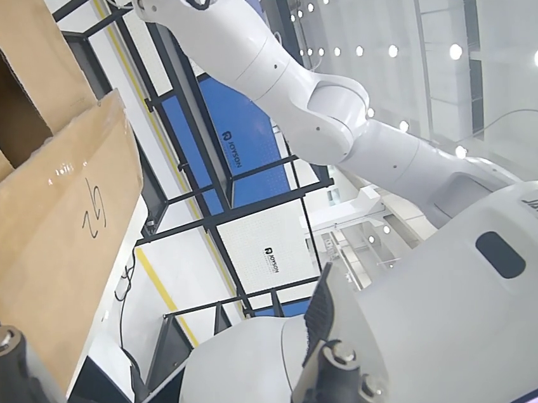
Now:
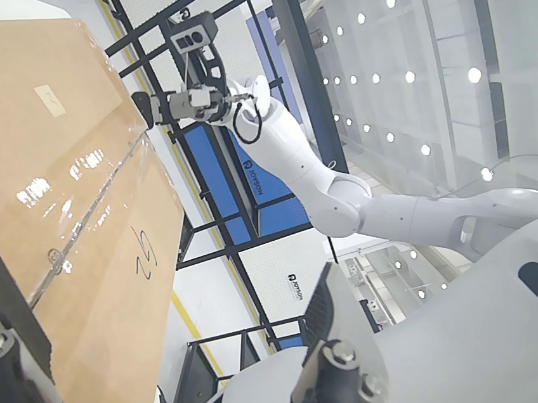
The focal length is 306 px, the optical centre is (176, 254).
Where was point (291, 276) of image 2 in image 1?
[267, 249]
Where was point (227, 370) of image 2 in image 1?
[202, 340]
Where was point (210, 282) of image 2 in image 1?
[186, 254]
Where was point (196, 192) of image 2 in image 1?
[174, 164]
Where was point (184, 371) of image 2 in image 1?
[159, 342]
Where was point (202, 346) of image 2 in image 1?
[178, 318]
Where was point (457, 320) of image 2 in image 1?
[412, 289]
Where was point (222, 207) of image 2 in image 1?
[199, 178]
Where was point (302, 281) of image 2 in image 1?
[278, 254]
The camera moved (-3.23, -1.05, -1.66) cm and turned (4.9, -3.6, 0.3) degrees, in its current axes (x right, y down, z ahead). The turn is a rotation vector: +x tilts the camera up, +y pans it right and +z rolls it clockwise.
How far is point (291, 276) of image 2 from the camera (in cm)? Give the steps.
Match in image 1: (267, 249)
Lens distortion: small
With the camera's turn undone = (267, 249) rotated by (-4.9, 3.6, -0.3) degrees = (289, 275)
Disparity in x = 289 - 291 = -2 px, too small to triangulate
Estimated depth: about 345.8 cm
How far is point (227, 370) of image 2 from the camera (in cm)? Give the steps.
Match in image 1: (202, 340)
Lens distortion: small
With the camera's turn undone = (202, 340) rotated by (-4.9, 3.6, -0.3) degrees = (223, 370)
Disparity in x = 223 - 227 = -4 px, too small to triangulate
Estimated depth: about 245.0 cm
